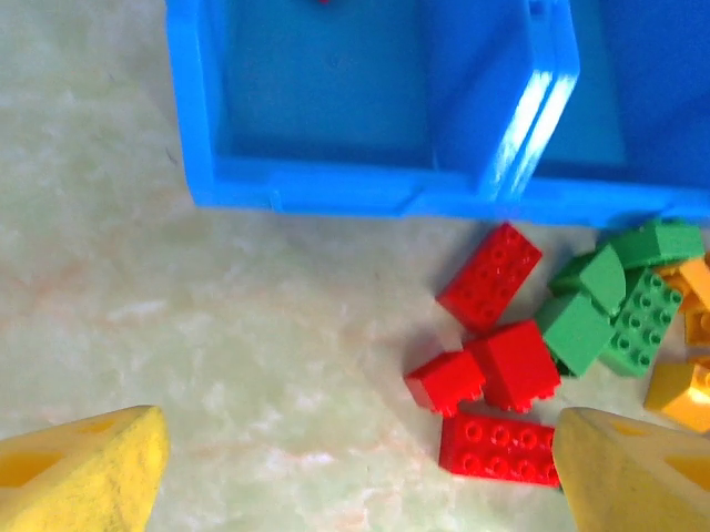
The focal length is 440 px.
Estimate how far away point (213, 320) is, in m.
0.24
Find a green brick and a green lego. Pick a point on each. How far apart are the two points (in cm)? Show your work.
Green brick: at (575, 331), depth ≈ 24.4 cm
Green lego: at (651, 304), depth ≈ 26.7 cm
Offset across the image ≈ 6.1 cm
Depth offset = 26.7 - 24.4 = 2.3 cm
Distance = √(offset across the image² + depth offset²) = √(6.1² + 2.3²) = 6.5 cm
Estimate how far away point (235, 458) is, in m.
0.23
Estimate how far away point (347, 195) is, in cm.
22.1
